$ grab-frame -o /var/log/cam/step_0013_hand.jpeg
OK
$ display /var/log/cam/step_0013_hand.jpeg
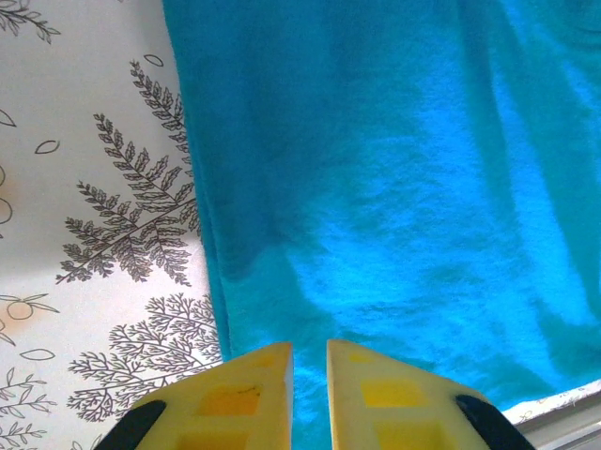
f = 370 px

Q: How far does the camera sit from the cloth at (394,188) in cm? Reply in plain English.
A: Somewhere near 12.9 centimetres.
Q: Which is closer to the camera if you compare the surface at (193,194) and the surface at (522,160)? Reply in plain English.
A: The surface at (193,194) is nearer.
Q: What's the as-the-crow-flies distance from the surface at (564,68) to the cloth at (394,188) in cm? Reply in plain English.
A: Around 8.1 centimetres.
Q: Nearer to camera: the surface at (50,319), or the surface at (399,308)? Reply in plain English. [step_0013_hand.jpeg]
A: the surface at (50,319)
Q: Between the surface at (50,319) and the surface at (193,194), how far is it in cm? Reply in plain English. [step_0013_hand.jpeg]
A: Just about 6.3 centimetres.
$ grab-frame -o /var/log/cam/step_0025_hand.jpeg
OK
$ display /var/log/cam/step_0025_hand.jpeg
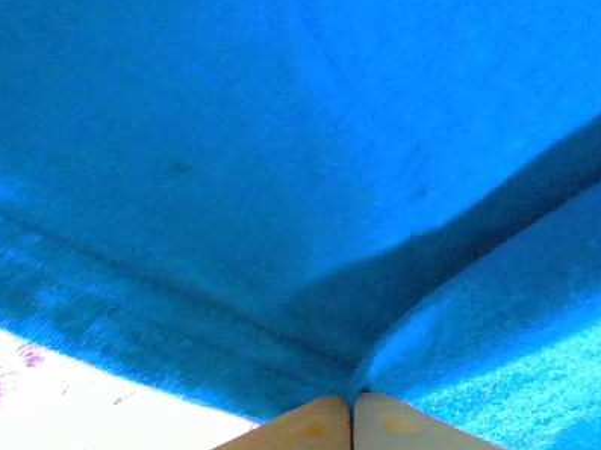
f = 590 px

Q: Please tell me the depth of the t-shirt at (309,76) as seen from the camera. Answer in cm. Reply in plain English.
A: Maybe 7.3 centimetres.
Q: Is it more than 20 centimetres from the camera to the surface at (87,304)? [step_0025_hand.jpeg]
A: No.
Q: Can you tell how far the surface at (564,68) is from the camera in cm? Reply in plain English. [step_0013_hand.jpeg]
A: It's 13.7 centimetres away.
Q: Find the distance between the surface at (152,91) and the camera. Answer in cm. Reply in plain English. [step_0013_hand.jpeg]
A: Somewhere near 10.7 centimetres.
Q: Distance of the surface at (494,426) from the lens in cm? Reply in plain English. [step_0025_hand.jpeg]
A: Maybe 11.5 centimetres.
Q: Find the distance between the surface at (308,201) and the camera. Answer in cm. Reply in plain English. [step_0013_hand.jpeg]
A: Roughly 12.5 centimetres from the viewpoint.
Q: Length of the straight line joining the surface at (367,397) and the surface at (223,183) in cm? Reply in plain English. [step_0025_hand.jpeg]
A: ~3.8 centimetres
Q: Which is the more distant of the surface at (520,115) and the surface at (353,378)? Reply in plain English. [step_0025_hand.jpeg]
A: I think the surface at (353,378).
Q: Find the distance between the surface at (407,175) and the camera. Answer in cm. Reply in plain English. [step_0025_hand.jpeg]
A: The depth is 8.5 centimetres.
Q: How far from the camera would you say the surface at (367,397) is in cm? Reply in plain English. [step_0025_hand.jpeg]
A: Its depth is about 8.9 centimetres.
